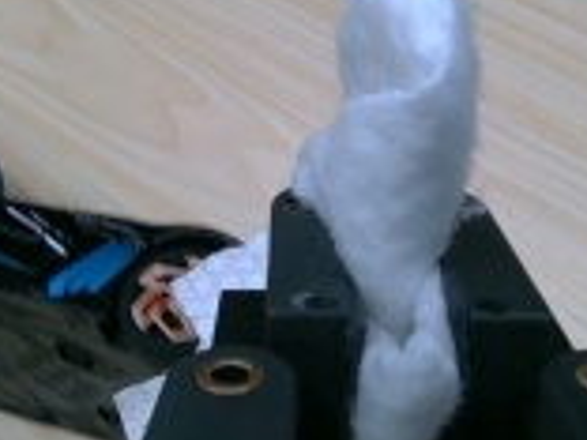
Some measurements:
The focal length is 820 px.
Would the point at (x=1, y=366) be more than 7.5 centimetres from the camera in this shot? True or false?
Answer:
True
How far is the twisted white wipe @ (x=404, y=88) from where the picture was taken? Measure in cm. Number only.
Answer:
8.4
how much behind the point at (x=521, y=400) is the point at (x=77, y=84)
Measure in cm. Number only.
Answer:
21.4
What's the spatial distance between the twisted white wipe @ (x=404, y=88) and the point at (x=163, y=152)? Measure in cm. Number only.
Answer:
18.7
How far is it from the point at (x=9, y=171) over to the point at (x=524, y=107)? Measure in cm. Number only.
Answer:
16.8
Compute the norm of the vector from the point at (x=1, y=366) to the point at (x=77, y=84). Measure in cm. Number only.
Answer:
13.6
